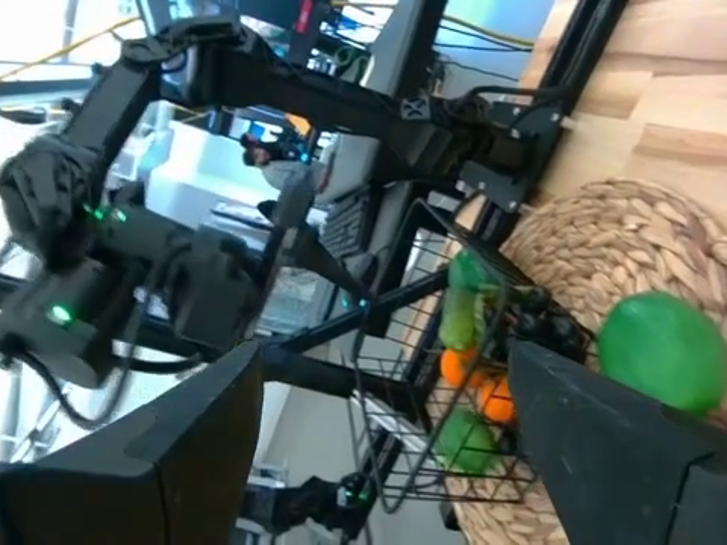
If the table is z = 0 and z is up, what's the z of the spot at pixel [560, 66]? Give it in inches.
Its height is 0.6 in.

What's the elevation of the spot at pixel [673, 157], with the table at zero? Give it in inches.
Its height is 0.0 in.

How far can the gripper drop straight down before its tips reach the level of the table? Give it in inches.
The tips are 10.9 in up.

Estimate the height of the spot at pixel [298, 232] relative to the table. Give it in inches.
It's 10.9 in up.

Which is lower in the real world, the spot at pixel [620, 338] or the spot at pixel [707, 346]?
It's the spot at pixel [707, 346].

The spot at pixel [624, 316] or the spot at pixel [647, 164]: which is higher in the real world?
It's the spot at pixel [624, 316].

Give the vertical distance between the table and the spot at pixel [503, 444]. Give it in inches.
Its height is 1.7 in.

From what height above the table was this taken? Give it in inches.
The camera is at 12.4 in.

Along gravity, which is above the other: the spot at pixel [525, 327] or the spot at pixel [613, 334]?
The spot at pixel [525, 327] is higher.

